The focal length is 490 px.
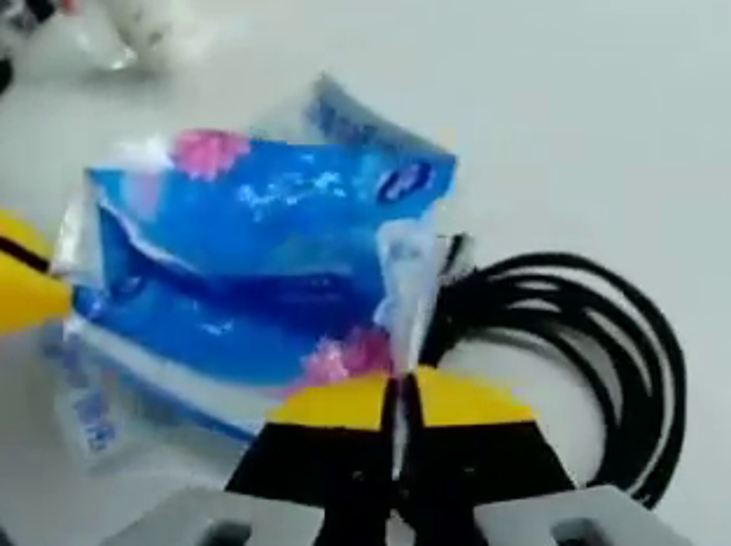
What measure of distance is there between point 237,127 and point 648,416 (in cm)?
25.1

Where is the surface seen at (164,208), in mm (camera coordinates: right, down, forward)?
(-70, -20, 162)

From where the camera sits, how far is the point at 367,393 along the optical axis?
102mm

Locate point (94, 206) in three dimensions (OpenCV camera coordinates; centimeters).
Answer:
(-9.9, -1.9, 16.2)

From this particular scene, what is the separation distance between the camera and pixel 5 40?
107.5 centimetres

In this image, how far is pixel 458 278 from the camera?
0.597 ft

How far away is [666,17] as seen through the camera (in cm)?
22.8

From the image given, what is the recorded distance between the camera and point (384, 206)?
0.149 meters

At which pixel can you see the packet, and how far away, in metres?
(241, 257), 0.151 metres

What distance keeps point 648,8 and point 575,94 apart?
98 mm

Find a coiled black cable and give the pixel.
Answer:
(578, 339)

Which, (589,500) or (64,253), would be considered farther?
(64,253)

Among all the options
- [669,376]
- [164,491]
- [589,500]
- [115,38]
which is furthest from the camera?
[115,38]

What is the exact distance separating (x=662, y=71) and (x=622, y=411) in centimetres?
17.9

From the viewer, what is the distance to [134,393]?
7.84 inches

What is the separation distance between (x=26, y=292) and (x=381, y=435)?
0.124m

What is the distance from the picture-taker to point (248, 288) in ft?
0.484

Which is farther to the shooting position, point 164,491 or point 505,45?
point 505,45

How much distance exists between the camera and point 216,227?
15.8cm
